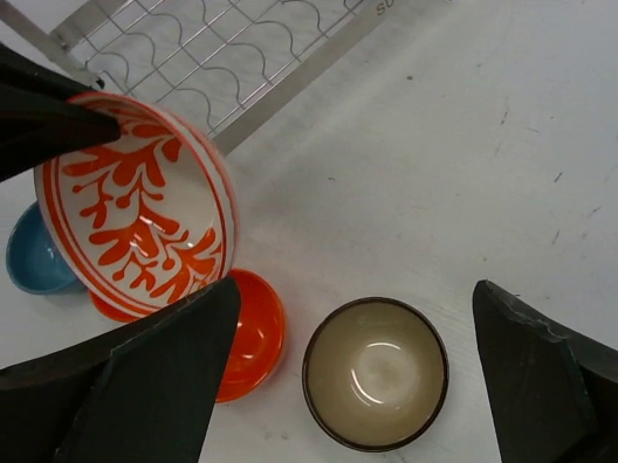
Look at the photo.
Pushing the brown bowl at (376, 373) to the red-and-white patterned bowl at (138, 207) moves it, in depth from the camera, closer
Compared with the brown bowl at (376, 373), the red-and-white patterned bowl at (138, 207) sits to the left in the photo.
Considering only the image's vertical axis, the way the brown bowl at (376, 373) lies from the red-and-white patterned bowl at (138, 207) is down.
